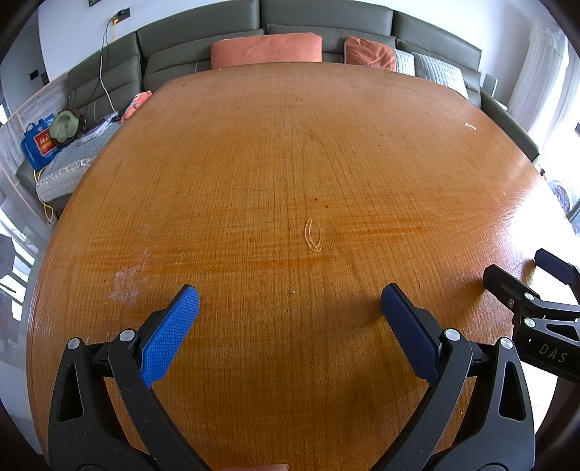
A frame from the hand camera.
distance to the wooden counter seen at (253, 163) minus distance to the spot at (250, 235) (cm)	4.0
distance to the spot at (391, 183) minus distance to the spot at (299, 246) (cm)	3.3
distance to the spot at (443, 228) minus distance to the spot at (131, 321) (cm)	4.0
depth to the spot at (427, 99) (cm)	30.6
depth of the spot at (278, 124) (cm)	21.4
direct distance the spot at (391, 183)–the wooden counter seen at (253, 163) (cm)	11.3
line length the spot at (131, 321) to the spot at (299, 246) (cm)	11.3
